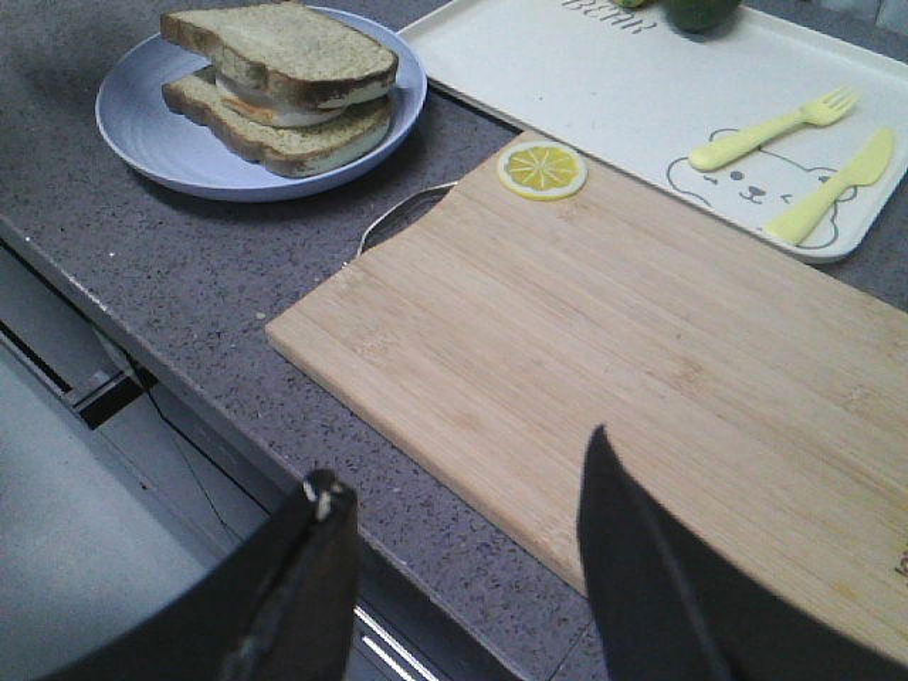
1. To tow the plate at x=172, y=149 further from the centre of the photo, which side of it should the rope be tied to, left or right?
Left
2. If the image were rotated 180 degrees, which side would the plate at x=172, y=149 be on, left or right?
Right
